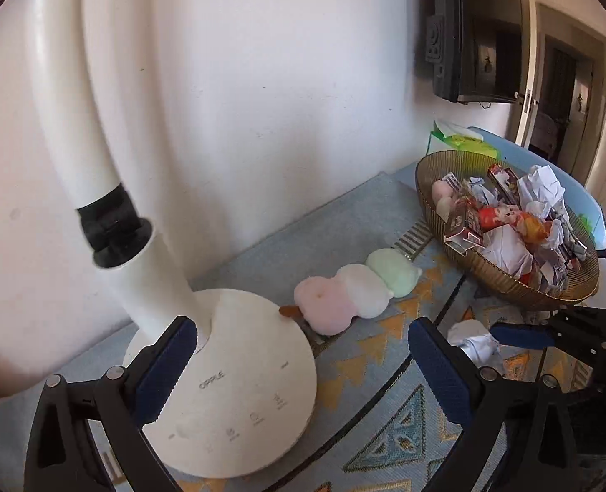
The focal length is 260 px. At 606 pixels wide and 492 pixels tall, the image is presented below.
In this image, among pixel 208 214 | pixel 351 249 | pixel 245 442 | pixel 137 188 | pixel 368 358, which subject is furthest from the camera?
pixel 351 249

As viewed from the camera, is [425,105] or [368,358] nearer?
[368,358]

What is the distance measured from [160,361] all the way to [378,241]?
9.86 inches

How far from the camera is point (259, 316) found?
7.66 inches

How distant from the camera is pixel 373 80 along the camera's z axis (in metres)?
0.263

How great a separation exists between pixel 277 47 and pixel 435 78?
0.622 feet

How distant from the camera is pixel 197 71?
143 millimetres

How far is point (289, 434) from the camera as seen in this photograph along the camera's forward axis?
0.129 meters

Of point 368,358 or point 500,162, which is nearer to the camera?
point 368,358

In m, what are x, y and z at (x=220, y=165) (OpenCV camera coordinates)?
(-0.069, -0.068, 0.202)

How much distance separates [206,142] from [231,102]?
0.125 ft

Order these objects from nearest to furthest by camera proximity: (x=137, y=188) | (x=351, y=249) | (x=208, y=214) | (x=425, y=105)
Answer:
(x=137, y=188) → (x=208, y=214) → (x=351, y=249) → (x=425, y=105)

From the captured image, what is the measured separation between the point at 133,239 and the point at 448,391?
0.499 feet

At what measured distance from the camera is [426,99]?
0.365 meters

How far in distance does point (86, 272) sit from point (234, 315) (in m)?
0.133

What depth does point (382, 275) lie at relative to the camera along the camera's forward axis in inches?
8.41

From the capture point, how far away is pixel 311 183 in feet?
0.948

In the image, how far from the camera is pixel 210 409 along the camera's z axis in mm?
139

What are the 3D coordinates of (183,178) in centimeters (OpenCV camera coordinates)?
(-9.5, -5.4, 18.4)

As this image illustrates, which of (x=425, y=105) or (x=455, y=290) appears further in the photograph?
(x=425, y=105)

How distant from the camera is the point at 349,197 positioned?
33.3cm

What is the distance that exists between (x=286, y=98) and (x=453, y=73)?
0.184 meters

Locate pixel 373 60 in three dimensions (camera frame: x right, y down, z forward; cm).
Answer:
(8.6, -22.5, 24.4)
